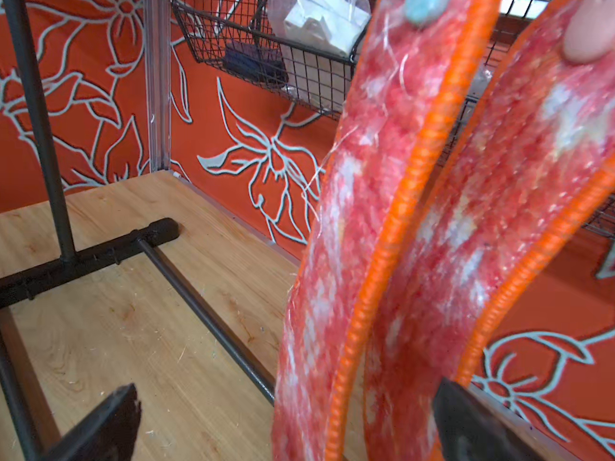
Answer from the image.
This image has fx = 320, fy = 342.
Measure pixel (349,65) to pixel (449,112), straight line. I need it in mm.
183

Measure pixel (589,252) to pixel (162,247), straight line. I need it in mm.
547

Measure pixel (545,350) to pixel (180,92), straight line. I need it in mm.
709

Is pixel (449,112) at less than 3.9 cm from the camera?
no

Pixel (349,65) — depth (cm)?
23.5

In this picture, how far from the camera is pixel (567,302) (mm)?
373

